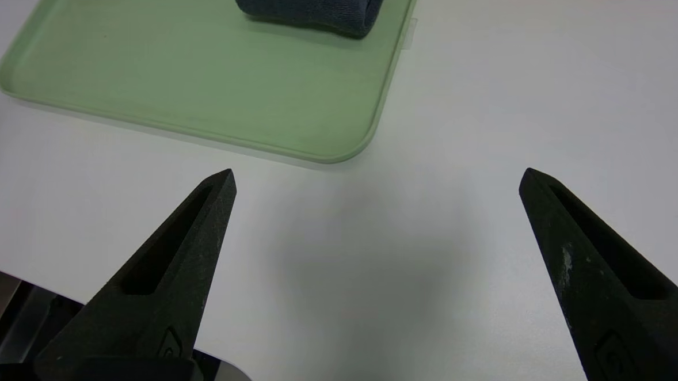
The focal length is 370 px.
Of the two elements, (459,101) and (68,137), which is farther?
(68,137)

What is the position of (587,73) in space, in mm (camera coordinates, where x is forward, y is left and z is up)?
(254, -172, 80)

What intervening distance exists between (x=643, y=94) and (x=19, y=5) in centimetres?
58.9

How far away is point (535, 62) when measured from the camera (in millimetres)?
265

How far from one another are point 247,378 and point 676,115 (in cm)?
32.1

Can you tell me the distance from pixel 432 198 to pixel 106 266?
24.4cm

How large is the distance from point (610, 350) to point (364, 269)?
6.75 inches

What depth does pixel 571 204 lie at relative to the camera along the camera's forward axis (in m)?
0.098

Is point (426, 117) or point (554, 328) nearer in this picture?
point (554, 328)

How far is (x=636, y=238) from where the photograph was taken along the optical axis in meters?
0.213

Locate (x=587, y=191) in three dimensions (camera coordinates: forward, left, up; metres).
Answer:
(0.228, -0.154, -0.001)

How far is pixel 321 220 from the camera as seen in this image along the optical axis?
0.843 feet

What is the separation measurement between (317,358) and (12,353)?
0.375 m

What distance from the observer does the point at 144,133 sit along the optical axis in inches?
12.40

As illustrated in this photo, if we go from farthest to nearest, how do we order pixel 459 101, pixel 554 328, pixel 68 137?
pixel 68 137 → pixel 459 101 → pixel 554 328

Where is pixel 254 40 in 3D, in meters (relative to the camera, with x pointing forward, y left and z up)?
(0.323, 0.073, 0.129)

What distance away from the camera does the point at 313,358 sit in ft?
0.745

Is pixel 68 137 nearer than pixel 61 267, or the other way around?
pixel 61 267

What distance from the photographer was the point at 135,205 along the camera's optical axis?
29.2 cm

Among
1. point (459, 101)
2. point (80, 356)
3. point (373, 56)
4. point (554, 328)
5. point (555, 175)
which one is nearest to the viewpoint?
point (80, 356)

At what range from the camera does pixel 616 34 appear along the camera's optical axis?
0.261 meters

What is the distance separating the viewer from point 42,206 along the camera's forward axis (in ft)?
1.019

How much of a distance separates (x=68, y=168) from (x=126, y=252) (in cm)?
10.4
